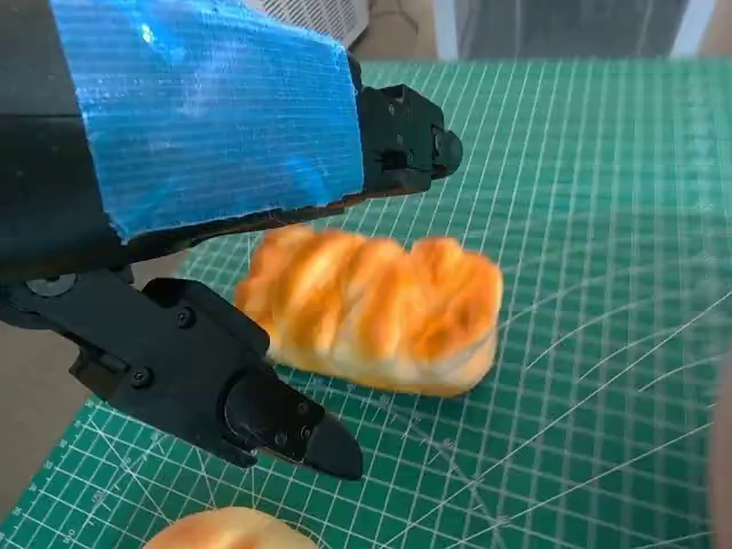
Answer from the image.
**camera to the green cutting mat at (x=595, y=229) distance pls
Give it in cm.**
21.7 centimetres from the camera.

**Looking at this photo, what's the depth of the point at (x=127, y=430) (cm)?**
It's about 20.7 centimetres away.

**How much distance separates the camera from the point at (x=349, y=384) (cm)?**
Roughly 19.6 centimetres from the viewpoint.

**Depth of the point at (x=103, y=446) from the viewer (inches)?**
It's about 8.1 inches away.

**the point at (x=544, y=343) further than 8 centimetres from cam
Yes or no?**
yes

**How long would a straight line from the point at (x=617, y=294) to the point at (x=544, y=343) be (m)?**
About 0.040 metres.

